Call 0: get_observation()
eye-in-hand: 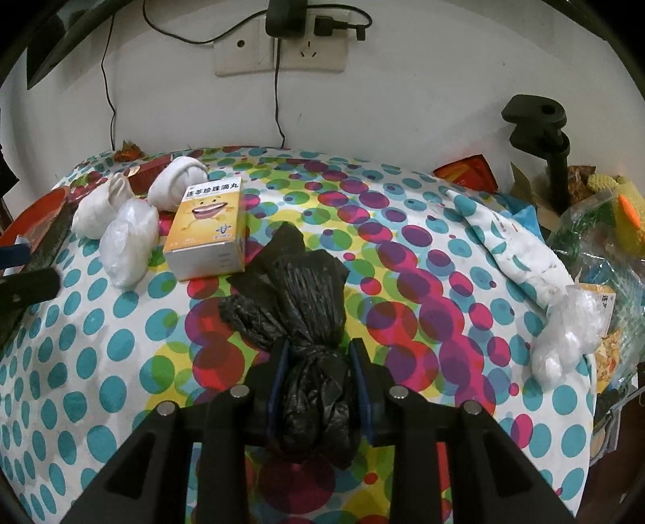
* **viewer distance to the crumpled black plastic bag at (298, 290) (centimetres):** 11.6
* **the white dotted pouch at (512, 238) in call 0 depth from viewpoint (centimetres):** 17.7
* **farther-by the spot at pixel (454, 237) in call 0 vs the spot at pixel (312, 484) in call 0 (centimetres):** 11.7
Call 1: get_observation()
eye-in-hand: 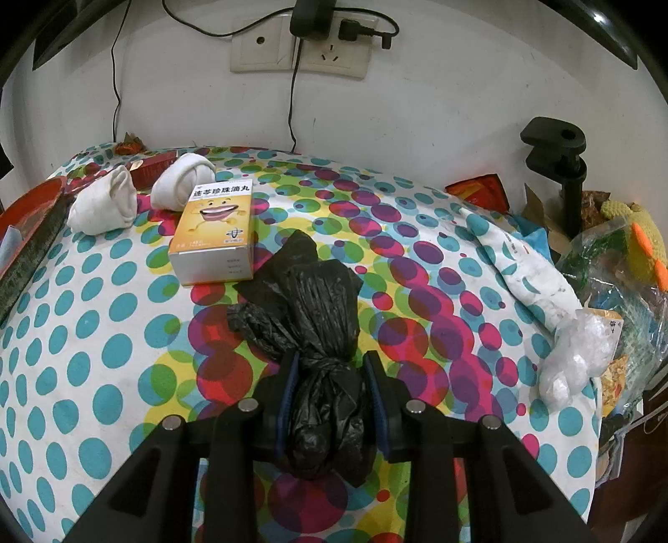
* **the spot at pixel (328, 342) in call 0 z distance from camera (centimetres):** 10.6
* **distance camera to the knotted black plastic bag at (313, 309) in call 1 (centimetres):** 11.5
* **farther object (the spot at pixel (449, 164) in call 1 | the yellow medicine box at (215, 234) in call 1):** spot at pixel (449, 164) in call 1
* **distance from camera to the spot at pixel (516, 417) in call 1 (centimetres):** 11.6
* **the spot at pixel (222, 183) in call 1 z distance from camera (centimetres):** 18.5
